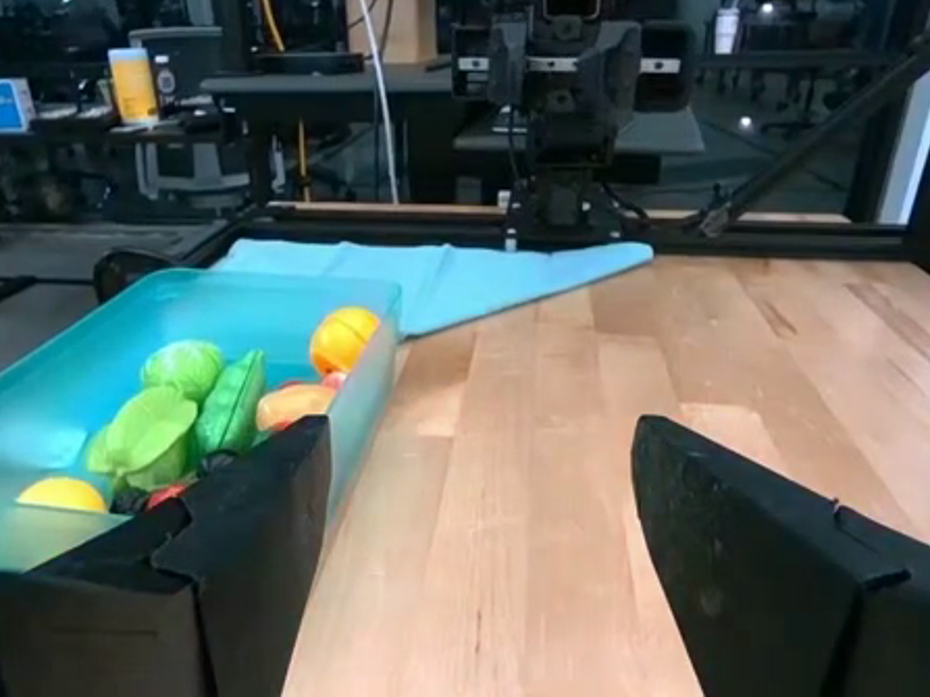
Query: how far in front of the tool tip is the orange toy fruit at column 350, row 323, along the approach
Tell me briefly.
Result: The orange toy fruit at column 350, row 323: 31.4 centimetres.
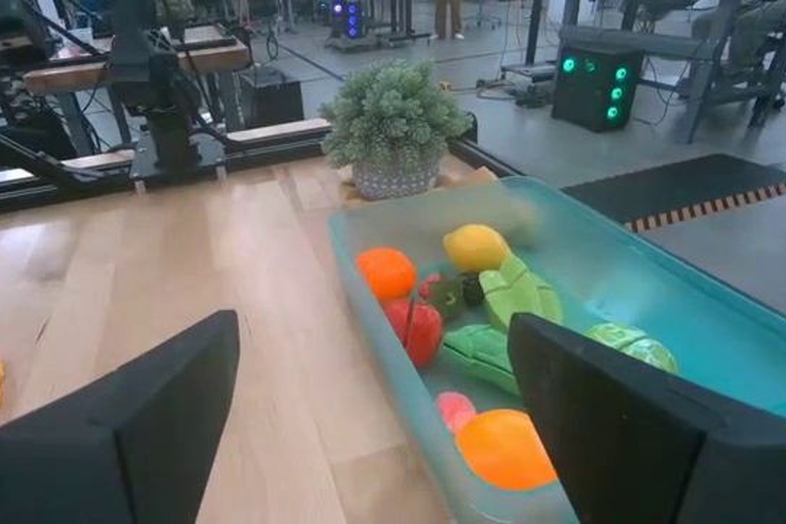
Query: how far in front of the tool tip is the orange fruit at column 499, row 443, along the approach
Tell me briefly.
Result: The orange fruit at column 499, row 443: 7.5 centimetres.
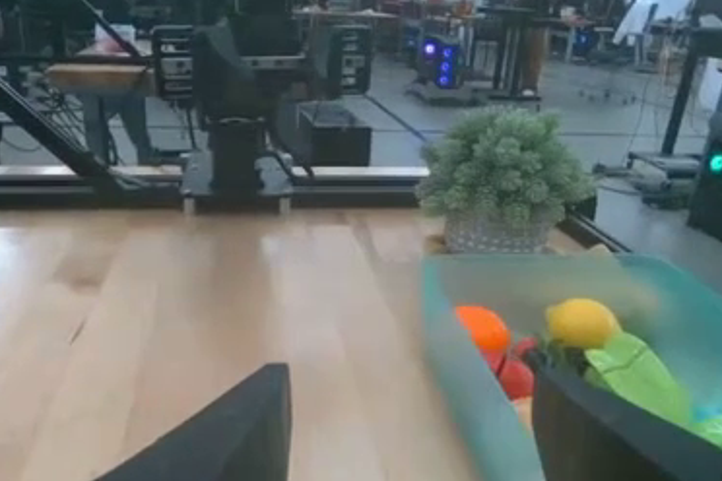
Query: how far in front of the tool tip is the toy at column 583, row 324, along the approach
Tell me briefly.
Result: The toy at column 583, row 324: 31.0 centimetres.
